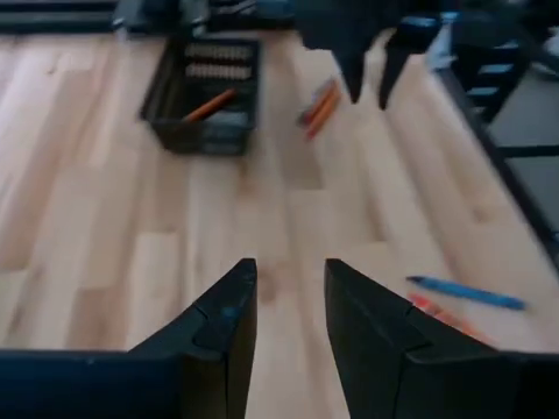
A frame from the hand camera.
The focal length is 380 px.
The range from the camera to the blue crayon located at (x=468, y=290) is 30 cm.
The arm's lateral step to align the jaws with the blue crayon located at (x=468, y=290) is 16 cm right.
